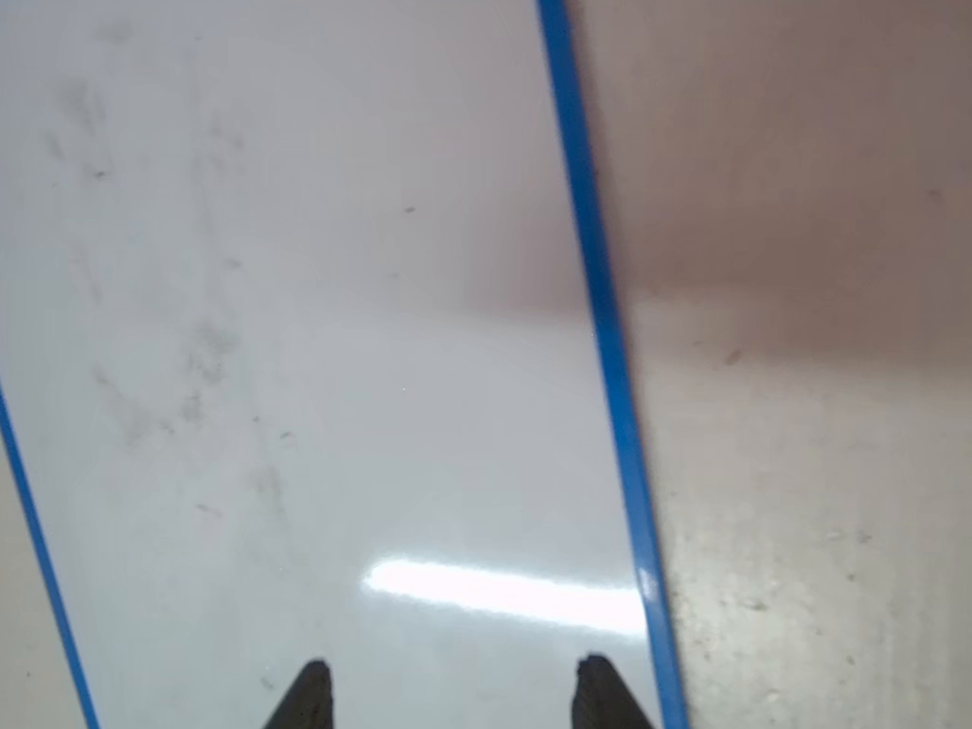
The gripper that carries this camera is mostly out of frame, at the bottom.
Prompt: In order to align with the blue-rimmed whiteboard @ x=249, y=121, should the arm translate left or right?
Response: left

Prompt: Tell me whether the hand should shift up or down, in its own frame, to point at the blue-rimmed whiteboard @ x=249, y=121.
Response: up

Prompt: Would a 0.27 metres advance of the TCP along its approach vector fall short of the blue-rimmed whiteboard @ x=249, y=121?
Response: no

